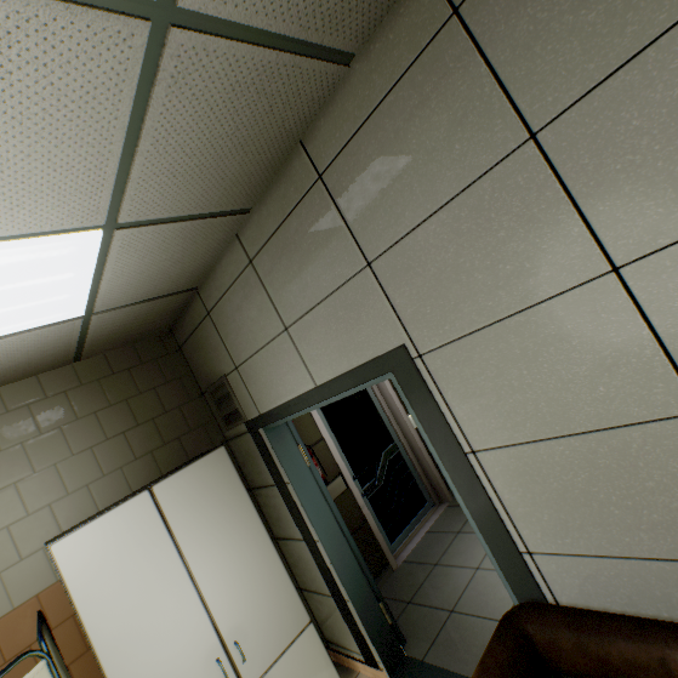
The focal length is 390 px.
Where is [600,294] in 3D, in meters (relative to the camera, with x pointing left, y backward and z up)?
(-0.83, -1.25, 0.14)

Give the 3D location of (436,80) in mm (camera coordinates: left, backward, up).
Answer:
(-341, -1362, 916)

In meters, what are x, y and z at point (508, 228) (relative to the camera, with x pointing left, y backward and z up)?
(-0.59, -1.37, 0.39)

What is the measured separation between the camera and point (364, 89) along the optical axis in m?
1.55

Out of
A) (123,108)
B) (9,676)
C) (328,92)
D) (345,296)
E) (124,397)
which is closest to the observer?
(123,108)

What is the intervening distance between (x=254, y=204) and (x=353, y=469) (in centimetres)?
342

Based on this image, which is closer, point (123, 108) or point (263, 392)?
point (123, 108)

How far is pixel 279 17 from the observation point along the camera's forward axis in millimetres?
1184

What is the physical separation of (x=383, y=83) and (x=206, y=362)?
8.44ft

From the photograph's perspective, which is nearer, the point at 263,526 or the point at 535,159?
the point at 535,159

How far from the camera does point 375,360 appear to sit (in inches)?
78.0

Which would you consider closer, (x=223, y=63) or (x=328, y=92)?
(x=223, y=63)

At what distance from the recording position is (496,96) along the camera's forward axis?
49.5 inches

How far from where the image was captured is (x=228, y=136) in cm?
157

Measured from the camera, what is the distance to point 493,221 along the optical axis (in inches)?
54.8

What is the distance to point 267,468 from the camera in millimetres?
3207

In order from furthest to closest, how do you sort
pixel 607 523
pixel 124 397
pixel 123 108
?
pixel 124 397 > pixel 607 523 > pixel 123 108

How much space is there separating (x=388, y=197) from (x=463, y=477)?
4.32ft

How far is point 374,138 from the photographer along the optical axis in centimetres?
160

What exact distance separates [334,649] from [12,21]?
433 cm

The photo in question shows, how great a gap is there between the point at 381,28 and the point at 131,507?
9.75 ft

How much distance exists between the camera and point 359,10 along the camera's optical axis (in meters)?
1.32

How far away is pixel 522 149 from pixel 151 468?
134 inches
